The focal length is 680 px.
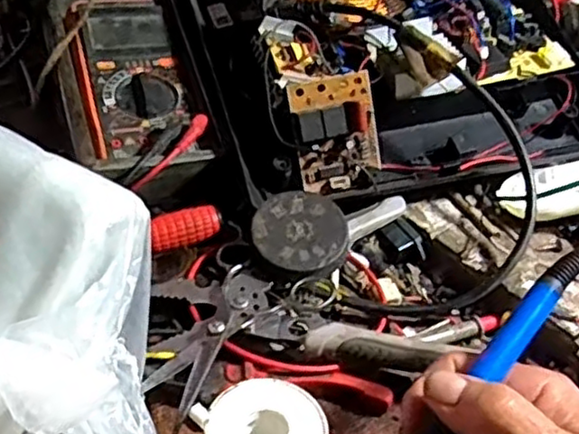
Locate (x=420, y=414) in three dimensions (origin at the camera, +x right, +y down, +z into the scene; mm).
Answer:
(53, 80, 279)

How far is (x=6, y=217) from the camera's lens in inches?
11.65

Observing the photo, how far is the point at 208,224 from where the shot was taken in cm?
43.1

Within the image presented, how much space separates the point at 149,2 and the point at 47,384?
1.240ft

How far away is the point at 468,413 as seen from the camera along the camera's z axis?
260 mm

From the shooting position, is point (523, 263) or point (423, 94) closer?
point (523, 263)

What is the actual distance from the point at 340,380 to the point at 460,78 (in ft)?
0.718

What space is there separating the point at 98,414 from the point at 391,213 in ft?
0.746

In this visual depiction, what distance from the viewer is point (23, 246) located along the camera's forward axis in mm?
295

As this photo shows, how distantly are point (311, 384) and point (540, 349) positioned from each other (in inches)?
5.71

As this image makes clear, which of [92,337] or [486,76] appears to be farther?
[486,76]

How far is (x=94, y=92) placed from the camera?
1.629 ft

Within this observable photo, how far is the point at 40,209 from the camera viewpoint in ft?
0.972

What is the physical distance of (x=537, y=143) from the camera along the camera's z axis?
1.671 feet

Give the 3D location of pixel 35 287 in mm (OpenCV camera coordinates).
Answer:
(-108, 30, 295)

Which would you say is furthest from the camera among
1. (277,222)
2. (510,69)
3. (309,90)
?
(510,69)

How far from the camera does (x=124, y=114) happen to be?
0.487m

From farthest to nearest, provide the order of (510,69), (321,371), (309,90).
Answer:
(510,69)
(309,90)
(321,371)

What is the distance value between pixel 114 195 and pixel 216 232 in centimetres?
13.0

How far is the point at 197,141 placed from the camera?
48.3cm

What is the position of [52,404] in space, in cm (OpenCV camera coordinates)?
(-9.2, 7.3, 27.1)

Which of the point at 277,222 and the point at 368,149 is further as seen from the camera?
the point at 368,149

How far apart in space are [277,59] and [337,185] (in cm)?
9.7
